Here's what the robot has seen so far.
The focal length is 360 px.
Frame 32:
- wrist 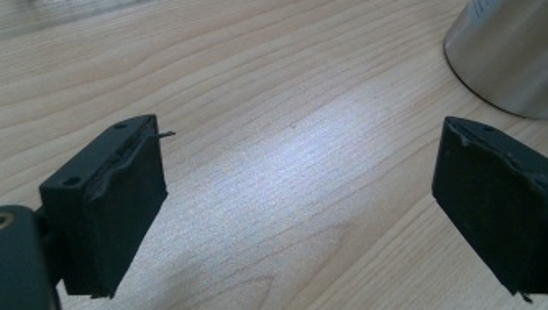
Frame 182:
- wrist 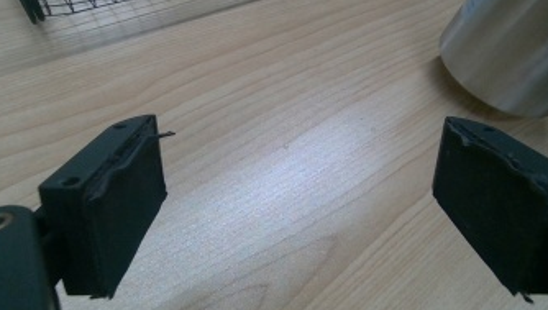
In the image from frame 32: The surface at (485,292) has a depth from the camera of 5.8 inches.
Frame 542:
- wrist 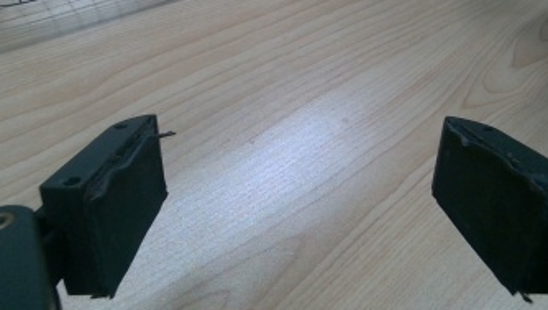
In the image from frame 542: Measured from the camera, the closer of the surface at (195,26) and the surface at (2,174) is the surface at (2,174).
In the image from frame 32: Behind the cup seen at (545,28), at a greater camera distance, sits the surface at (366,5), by 2.8 inches.
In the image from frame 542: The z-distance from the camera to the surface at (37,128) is 6.5 inches.
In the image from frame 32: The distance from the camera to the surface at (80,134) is 6.1 inches.
